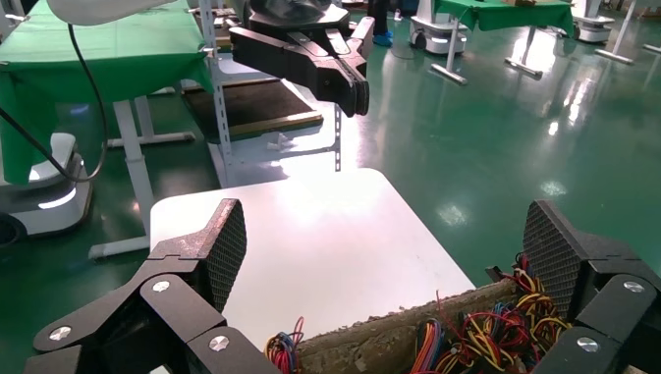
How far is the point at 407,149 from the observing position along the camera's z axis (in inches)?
98.54

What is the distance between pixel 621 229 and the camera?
1.828 m

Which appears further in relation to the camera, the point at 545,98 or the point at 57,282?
the point at 545,98

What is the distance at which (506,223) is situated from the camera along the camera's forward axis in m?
1.898

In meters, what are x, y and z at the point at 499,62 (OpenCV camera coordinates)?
(1.527, -1.127, 3.766)

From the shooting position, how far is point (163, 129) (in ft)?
9.509

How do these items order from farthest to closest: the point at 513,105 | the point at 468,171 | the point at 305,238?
the point at 513,105
the point at 468,171
the point at 305,238

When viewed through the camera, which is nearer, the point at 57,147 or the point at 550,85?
the point at 57,147

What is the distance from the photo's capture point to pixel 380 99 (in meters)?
3.147

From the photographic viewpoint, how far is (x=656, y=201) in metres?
1.969

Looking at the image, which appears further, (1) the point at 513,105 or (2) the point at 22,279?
(1) the point at 513,105

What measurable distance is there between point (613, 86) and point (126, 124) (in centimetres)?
339.6

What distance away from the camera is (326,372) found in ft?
1.288

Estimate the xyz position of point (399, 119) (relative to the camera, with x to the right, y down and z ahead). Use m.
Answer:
(0.464, -0.454, 2.848)

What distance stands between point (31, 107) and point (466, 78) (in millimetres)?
3032

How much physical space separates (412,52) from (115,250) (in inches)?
128.53

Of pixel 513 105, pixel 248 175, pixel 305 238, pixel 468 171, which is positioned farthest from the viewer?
pixel 513 105

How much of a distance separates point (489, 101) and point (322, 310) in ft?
8.872

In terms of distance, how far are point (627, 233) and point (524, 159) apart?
0.690 meters

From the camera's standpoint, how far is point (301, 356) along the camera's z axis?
0.379 m

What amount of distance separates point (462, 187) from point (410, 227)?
52.47 inches

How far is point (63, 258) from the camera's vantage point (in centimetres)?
185.1

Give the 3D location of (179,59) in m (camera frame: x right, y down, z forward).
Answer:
(-0.465, -0.395, 1.350)
